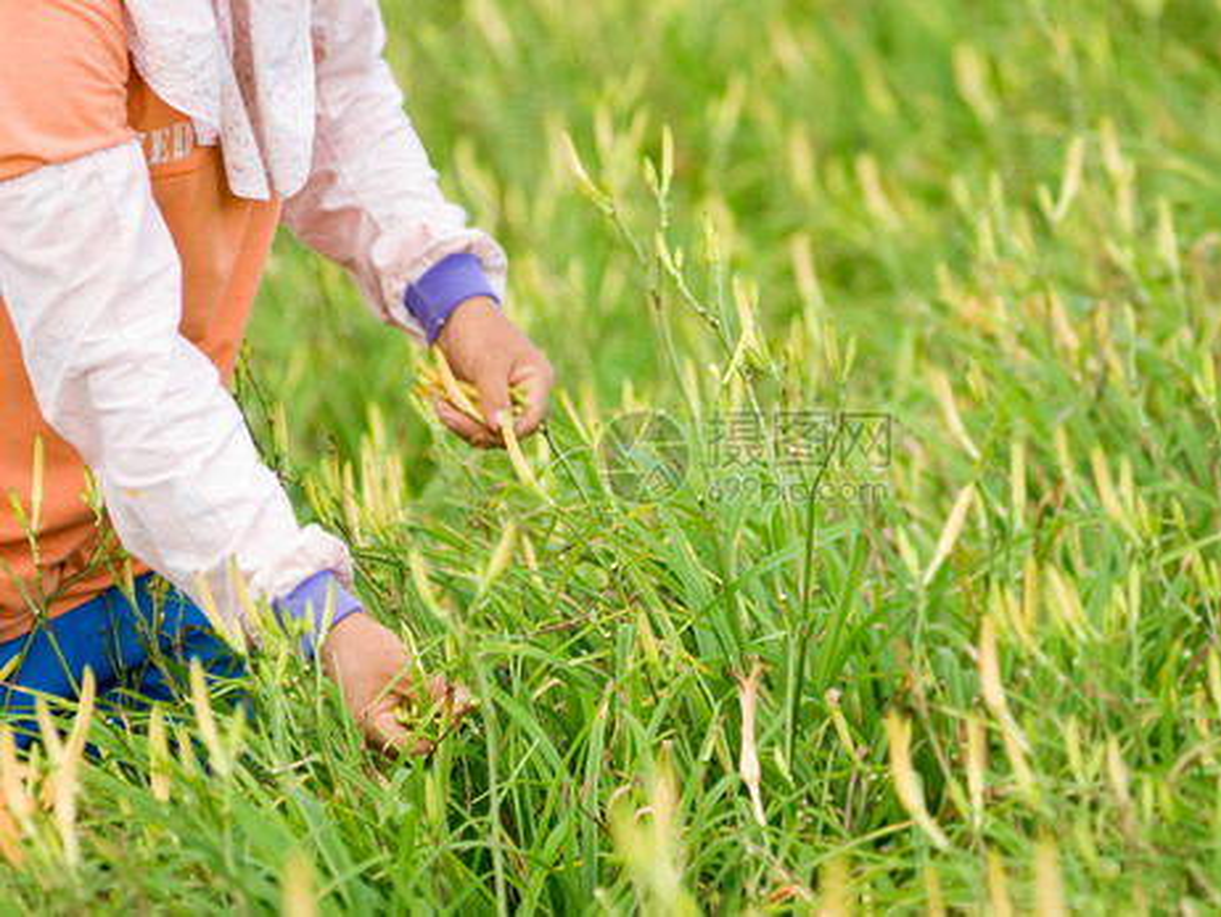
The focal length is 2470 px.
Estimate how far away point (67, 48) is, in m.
1.785
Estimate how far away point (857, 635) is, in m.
2.088
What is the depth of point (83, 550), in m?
2.090
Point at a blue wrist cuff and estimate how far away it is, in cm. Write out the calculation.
Pixel: (445, 292)
Endpoints: (413, 315), (479, 262)
Size in the image = √((479 − 413)² + (315 − 262)²) = 85 px
Physical size ≈ 7.5 cm
Distance = focal length × physical size / size in the image = 2470 × 7.5 / 85 = 217.9 cm
